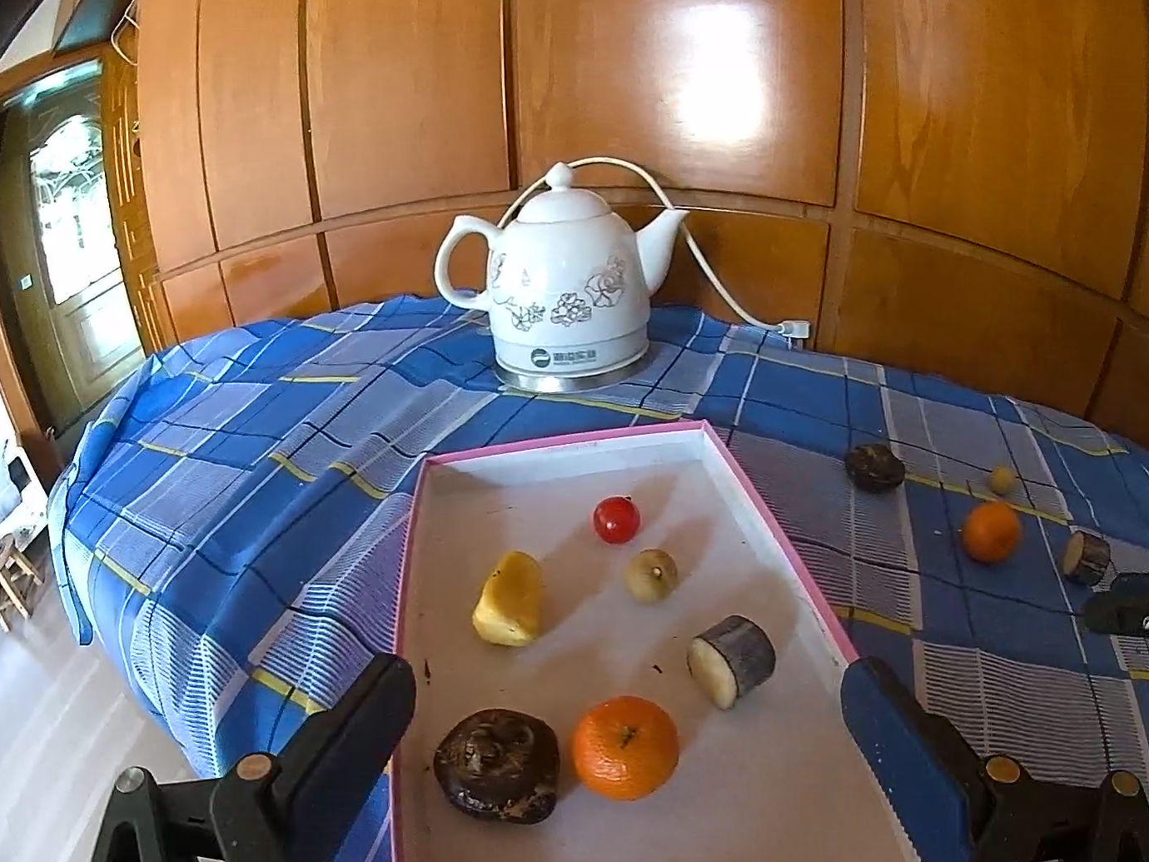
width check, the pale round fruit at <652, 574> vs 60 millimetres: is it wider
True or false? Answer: False.
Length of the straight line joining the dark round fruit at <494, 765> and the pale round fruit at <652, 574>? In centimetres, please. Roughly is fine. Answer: Looks like 11 centimetres.
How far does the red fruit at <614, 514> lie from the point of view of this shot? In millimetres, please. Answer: The camera is 273 millimetres from the red fruit at <614, 514>.
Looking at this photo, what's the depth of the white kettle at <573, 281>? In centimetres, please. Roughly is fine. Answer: About 38 centimetres from the camera.
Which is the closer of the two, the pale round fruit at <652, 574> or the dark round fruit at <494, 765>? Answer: The dark round fruit.
